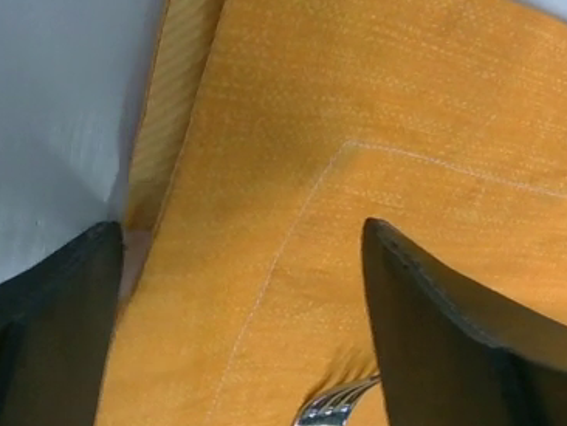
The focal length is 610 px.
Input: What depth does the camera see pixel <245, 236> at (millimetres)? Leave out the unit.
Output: 163
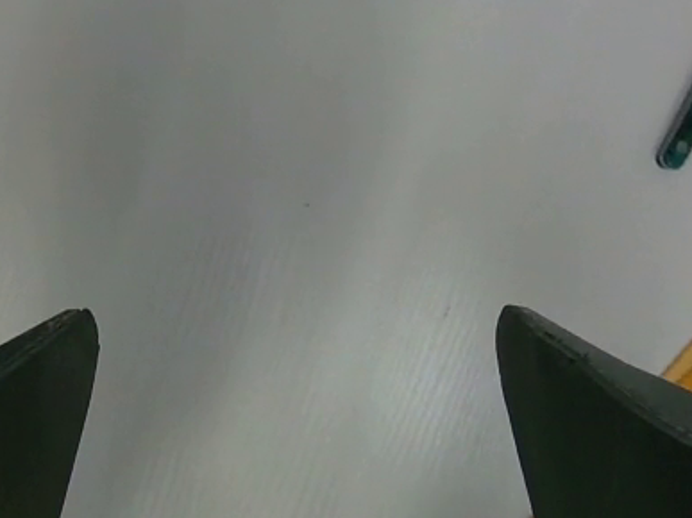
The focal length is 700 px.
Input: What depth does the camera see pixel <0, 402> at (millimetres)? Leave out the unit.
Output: 100
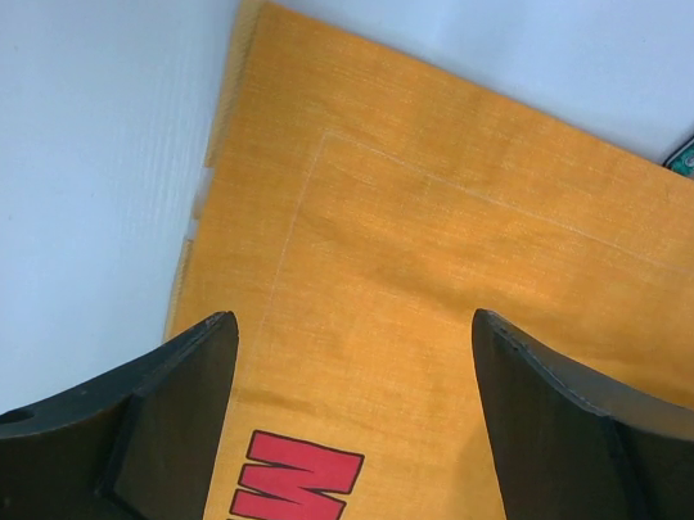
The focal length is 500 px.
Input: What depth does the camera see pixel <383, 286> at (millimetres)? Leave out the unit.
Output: 282
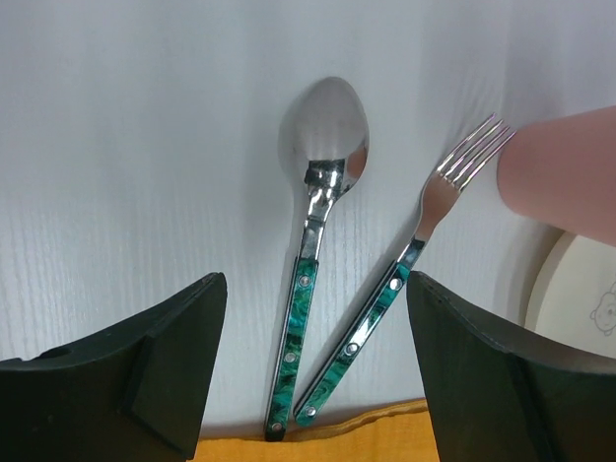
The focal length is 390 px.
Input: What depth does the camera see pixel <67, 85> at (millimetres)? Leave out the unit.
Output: 173
